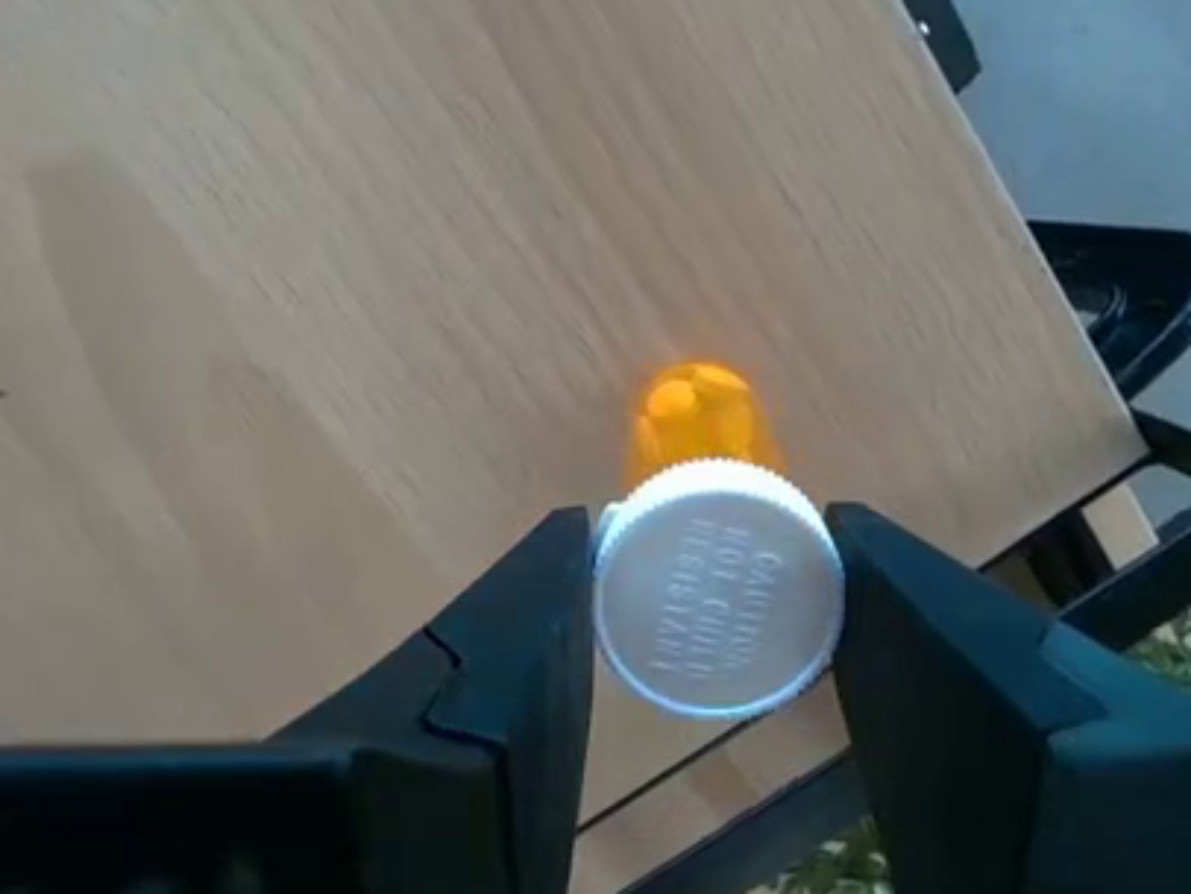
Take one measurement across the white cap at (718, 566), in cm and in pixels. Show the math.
Actual size ~ 2.7 cm
Opposite edges: (718, 461), (718, 716)
Size in the image = 716 - 461 = 255 px
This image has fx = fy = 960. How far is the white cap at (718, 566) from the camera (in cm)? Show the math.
Depth = focal length * actual size / size in the image = 960 * 2.7 / 255 = 10.2 cm
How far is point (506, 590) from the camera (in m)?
0.083
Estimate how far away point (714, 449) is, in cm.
15.4
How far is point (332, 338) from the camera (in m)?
0.154
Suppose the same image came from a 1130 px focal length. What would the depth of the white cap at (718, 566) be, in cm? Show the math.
Depth = focal length * actual size / size in the image = 1130 * 2.7 / 255 = 12.0 cm
